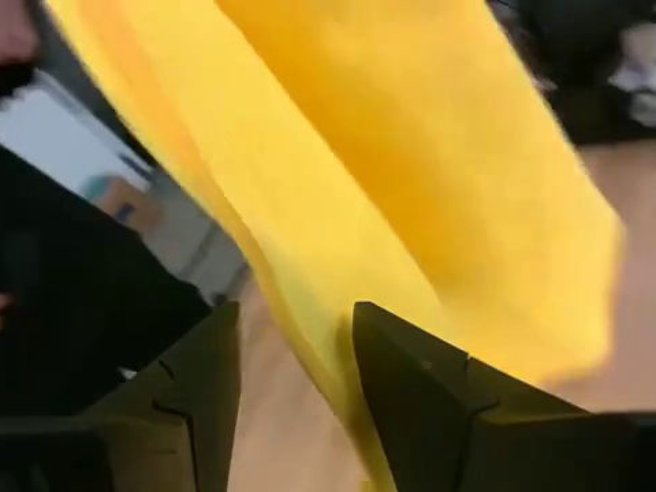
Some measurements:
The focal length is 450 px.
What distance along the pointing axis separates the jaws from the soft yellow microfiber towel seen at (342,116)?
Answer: 0.07 m
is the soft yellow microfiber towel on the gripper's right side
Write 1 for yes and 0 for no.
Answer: 1
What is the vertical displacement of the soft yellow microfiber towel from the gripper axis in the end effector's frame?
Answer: 0.04 m up
